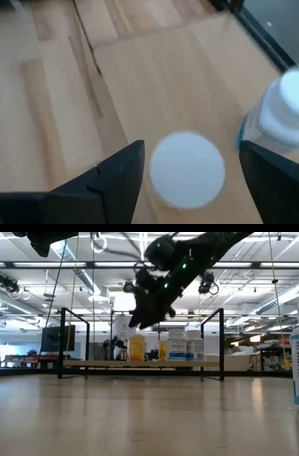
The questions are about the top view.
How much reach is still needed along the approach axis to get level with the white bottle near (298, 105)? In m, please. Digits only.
0.03
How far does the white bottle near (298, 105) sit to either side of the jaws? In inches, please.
right by 3
